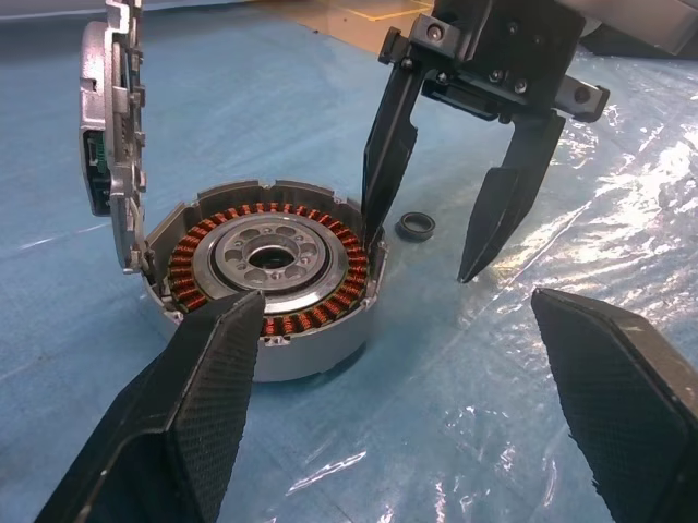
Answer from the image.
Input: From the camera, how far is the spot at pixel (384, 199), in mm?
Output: 170
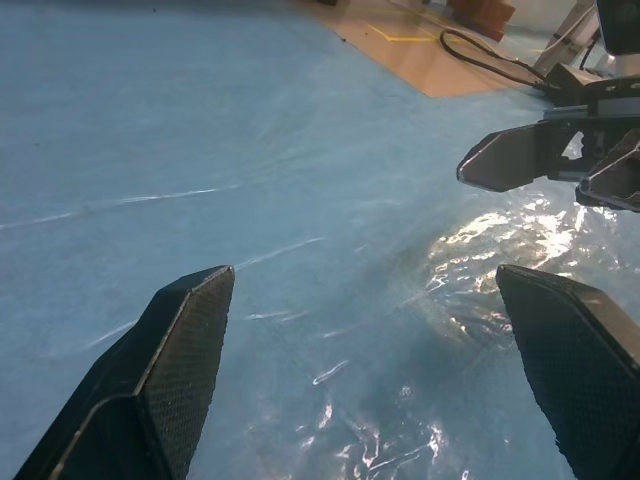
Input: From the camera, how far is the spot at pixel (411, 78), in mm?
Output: 494
